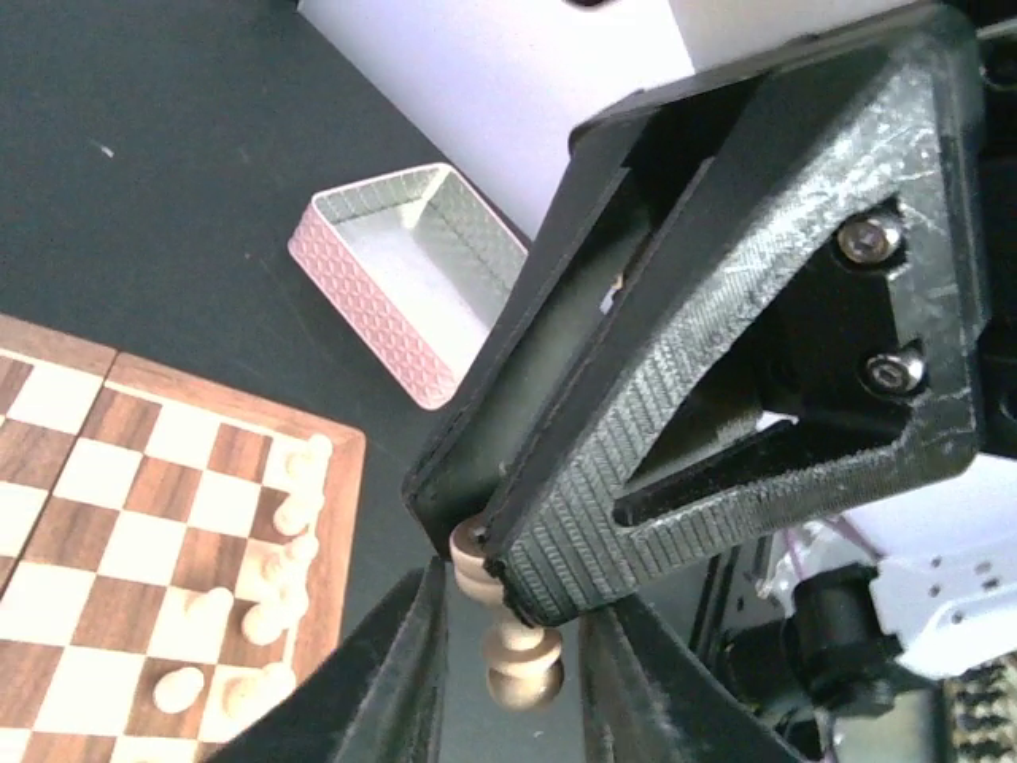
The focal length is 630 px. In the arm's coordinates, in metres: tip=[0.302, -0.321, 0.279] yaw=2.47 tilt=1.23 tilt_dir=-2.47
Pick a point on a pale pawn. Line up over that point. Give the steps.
Pale pawn: at (178, 690)
Spot straight below the gripper: (514, 600)
Offset right in the picture ≈ -0.016 m
Offset up in the picture ≈ 0.035 m (measured in the arm's xy plane; from this camera angle, the point appears below the landing spot)
Picture right, in the arm's axes = (cos(yaw), sin(yaw)) = (cos(2.47), sin(2.47)) = (-0.783, 0.622)
Picture up, in the arm's axes = (-sin(yaw), cos(yaw)) = (-0.622, -0.783)
Move = offset right × picture right + offset up × picture up = -0.016 × (-0.783, 0.622) + 0.035 × (-0.622, -0.783) = (-0.009, -0.037) m
New position = tip + move = (0.302, -0.321) + (-0.009, -0.037) = (0.293, -0.358) m
Distance to move = √((-0.009)² + (-0.037)²) = 0.038 m
Lined up to begin with (within 0.02 m)? 0.038 ≥ 0.02, so no
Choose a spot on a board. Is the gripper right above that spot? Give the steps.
Board: at (146, 480)
Spot straight below the gripper: (514, 600)
Offset right in the picture ≈ -0.061 m
Offset up in the picture ≈ 0.124 m
Picture right, in the arm's axes = (cos(yaw), sin(yaw)) = (cos(2.47), sin(2.47)) = (-0.783, 0.622)
Picture up, in the arm's axes = (-sin(yaw), cos(yaw)) = (-0.622, -0.783)
Move = offset right × picture right + offset up × picture up = -0.061 × (-0.783, 0.622) + 0.124 × (-0.622, -0.783) = (-0.029, -0.135) m
New position = tip + move = (0.302, -0.321) + (-0.029, -0.135) = (0.273, -0.456) m
Distance to move = √((-0.029)² + (-0.135)²) = 0.138 m
Lined up (within 0.02 m)? 0.138 ≥ 0.02, so no
